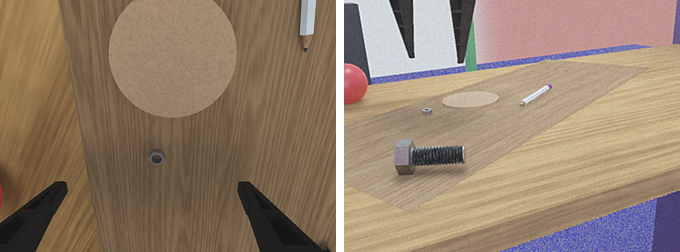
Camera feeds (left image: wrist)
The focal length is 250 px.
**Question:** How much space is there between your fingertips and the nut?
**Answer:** 7.8 centimetres

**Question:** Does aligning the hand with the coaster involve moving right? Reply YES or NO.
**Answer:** YES

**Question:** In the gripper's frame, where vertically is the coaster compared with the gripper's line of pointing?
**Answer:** up by 6.2 centimetres

